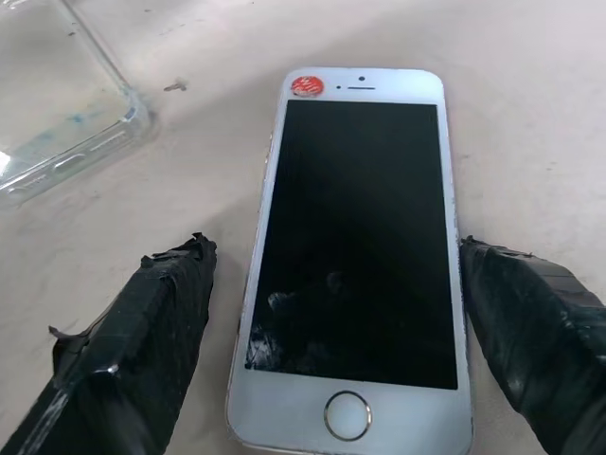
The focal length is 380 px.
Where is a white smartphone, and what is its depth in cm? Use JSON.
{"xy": [355, 256], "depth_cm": 9.7}
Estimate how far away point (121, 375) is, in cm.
5.5
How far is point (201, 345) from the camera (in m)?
0.096
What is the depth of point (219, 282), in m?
0.103
